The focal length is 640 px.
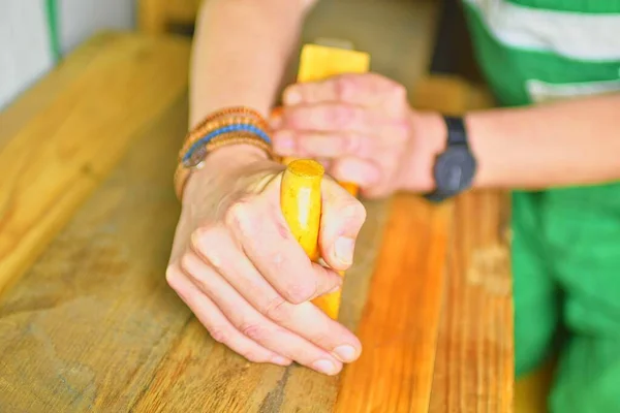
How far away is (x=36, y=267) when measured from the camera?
1.91 ft

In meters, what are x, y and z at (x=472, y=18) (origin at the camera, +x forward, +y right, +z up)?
(0.85, 0.22, 0.25)

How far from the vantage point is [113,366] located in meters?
0.50

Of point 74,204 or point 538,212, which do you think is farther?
point 538,212

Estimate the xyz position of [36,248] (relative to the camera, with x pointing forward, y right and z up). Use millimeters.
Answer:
(613, -261, -40)

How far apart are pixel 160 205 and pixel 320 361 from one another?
272 mm

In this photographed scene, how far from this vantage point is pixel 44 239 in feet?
2.05

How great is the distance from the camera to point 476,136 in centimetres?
72

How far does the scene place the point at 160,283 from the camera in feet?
1.93

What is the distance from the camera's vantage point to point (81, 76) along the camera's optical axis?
879mm

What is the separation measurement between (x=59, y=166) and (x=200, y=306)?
31 cm

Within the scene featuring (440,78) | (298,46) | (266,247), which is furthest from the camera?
(440,78)

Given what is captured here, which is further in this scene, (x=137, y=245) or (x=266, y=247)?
(x=137, y=245)

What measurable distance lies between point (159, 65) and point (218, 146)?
0.42 metres

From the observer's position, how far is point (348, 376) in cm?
53

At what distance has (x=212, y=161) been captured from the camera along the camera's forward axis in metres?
0.59

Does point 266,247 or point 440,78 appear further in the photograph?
point 440,78

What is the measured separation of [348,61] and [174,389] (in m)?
0.38

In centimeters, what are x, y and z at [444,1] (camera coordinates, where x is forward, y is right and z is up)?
(127, 27, 40)

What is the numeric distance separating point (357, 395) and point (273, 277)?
0.13m

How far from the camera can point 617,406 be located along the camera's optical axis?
0.73m

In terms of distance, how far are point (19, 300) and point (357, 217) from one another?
0.30 meters

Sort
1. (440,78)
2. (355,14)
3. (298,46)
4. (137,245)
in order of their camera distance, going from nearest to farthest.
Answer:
(137,245) → (298,46) → (440,78) → (355,14)
